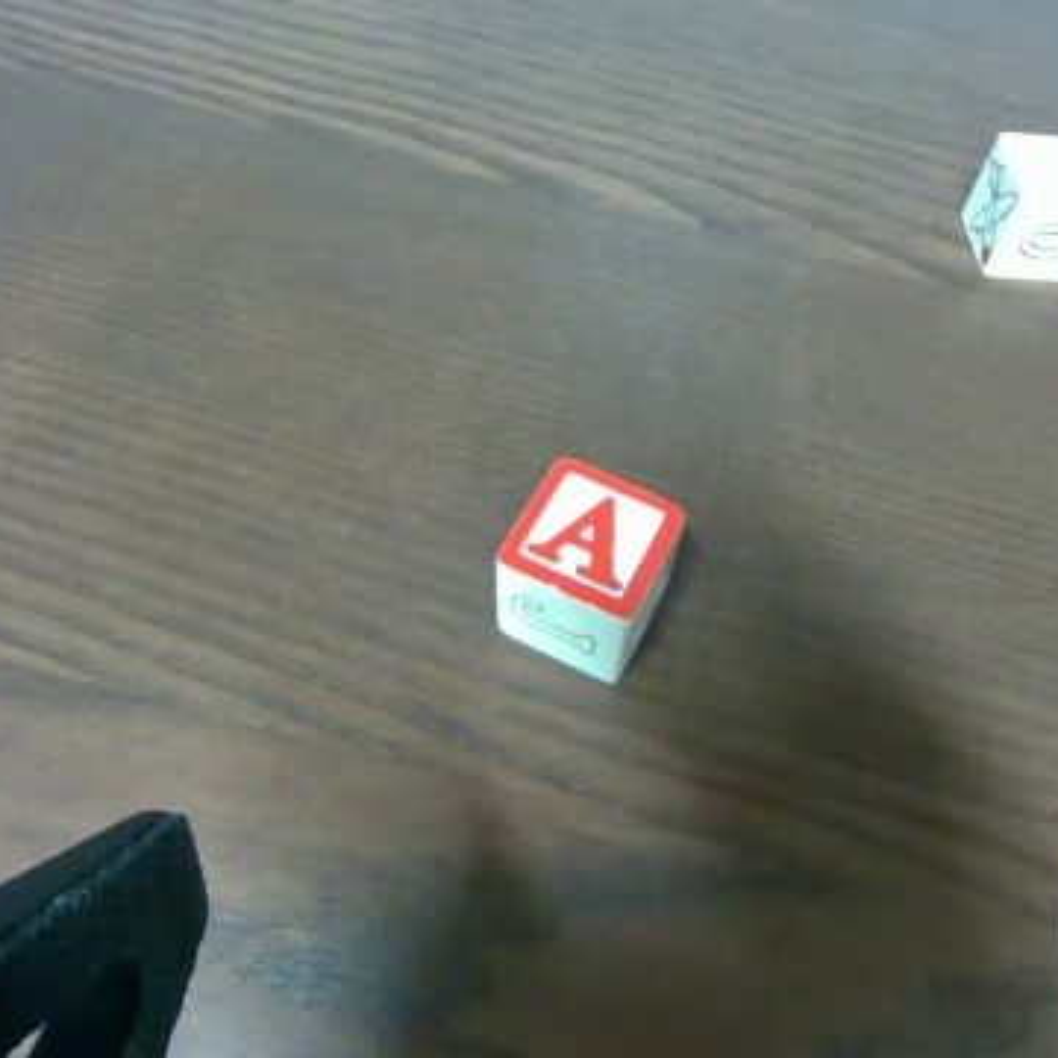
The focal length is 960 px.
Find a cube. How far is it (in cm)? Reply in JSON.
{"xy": [586, 553], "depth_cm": 18.8}
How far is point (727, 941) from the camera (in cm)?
18.2
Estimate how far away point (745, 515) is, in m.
0.234
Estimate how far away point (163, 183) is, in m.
0.274
